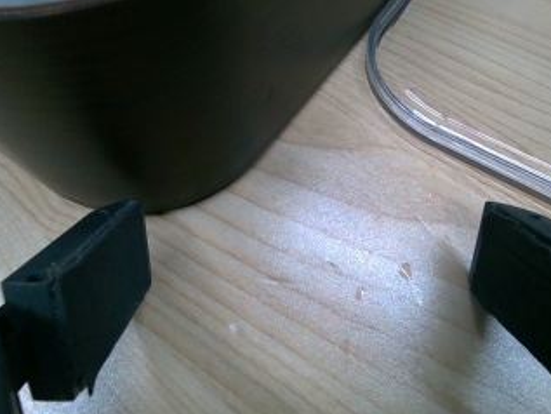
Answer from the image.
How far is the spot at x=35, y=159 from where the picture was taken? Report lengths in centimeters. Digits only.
8.7
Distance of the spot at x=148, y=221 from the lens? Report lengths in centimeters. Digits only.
10.7
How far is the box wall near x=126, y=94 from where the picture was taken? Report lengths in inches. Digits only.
2.7
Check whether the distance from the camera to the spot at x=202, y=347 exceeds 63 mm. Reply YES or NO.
YES
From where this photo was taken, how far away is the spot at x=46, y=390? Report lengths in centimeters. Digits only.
6.2
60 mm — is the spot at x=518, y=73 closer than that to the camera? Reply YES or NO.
NO
